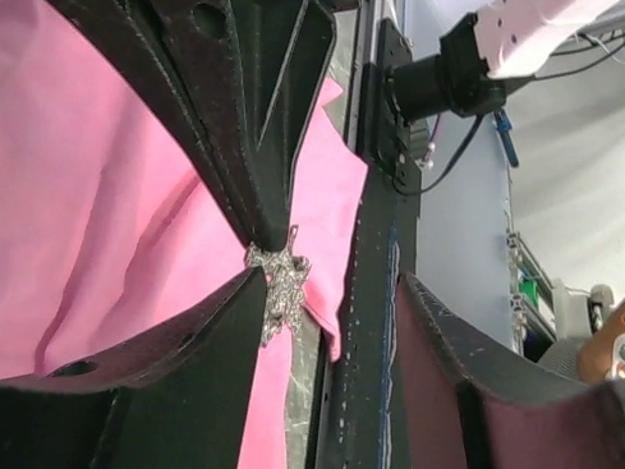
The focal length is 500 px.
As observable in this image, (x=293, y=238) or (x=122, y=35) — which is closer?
(x=122, y=35)

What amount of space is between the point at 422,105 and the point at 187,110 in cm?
43.1

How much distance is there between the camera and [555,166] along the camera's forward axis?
1.28m

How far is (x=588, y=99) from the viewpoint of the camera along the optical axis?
105.5 cm

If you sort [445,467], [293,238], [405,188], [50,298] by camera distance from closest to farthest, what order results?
[445,467], [293,238], [50,298], [405,188]

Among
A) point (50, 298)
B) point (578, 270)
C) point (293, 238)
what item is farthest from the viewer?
point (578, 270)

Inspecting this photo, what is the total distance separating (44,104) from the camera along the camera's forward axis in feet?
0.76

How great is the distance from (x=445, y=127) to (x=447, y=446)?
0.67 metres

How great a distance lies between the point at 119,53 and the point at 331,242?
0.959ft

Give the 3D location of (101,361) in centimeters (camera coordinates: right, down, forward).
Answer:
(-3.4, 2.0, 8.3)

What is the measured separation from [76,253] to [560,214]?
59.97 inches

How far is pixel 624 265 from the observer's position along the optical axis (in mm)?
1693

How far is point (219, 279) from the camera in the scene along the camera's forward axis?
302mm

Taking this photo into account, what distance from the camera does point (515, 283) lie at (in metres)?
0.89

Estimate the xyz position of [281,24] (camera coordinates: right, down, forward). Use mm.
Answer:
(-9, -61, 145)

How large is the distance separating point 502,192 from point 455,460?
943 mm

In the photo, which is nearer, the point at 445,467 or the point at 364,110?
the point at 445,467

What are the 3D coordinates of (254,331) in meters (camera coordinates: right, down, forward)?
(-0.016, 0.027, 0.140)

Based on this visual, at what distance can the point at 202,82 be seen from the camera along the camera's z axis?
123 millimetres

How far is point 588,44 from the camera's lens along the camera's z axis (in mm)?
782

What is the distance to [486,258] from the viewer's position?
77.3 centimetres

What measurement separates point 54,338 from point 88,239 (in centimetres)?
4.7

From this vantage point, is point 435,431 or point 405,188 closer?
point 435,431
